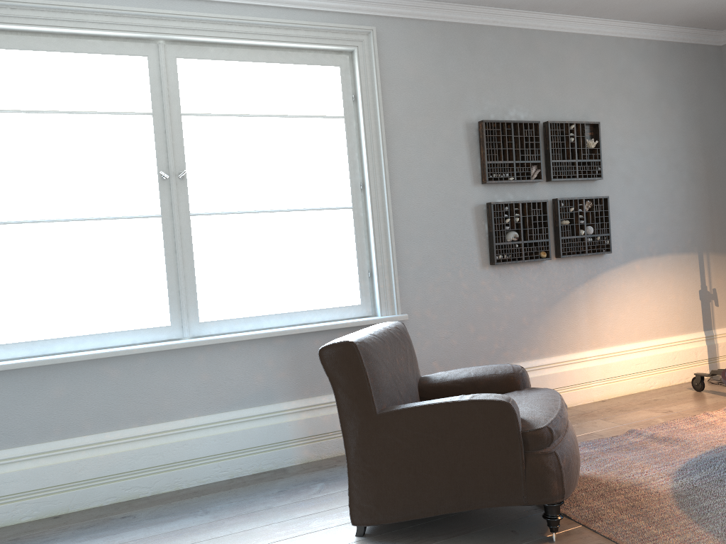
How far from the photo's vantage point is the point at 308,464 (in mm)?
3557

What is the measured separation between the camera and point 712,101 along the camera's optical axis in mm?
5100

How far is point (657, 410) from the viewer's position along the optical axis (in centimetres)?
405

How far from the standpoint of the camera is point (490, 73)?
167 inches

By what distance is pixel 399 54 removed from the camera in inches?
157

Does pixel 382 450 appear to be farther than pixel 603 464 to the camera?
No

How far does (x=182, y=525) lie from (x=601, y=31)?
4.28 m

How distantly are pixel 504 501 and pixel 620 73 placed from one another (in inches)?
143

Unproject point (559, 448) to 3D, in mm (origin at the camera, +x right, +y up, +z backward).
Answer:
(733, -674, -2342)

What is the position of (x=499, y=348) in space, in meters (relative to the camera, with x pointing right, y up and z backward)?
(0.91, -0.54, -4.19)

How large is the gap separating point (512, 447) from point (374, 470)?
541 millimetres

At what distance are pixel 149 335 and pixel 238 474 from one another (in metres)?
0.90

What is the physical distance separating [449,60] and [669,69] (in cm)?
200

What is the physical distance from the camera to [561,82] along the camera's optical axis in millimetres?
4493

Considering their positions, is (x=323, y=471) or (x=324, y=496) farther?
(x=323, y=471)

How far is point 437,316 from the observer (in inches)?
158

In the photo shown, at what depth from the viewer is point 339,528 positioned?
262 centimetres

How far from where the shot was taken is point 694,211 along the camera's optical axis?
4.97 meters

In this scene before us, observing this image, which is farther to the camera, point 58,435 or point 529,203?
point 529,203

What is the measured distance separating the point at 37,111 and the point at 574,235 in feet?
11.2

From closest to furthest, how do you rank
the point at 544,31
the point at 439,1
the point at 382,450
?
the point at 382,450 < the point at 439,1 < the point at 544,31

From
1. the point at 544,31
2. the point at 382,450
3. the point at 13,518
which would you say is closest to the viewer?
the point at 382,450

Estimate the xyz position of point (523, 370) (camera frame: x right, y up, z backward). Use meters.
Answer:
(0.76, -0.48, -2.97)
